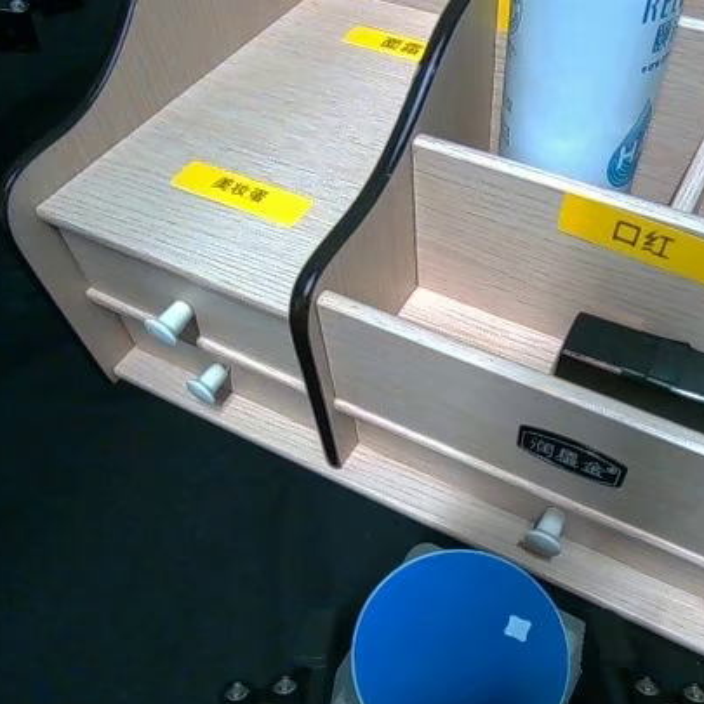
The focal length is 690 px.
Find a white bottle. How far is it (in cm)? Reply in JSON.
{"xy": [584, 59], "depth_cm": 17.1}
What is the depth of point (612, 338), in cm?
20.9
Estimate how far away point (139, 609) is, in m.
0.23
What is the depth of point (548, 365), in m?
0.23
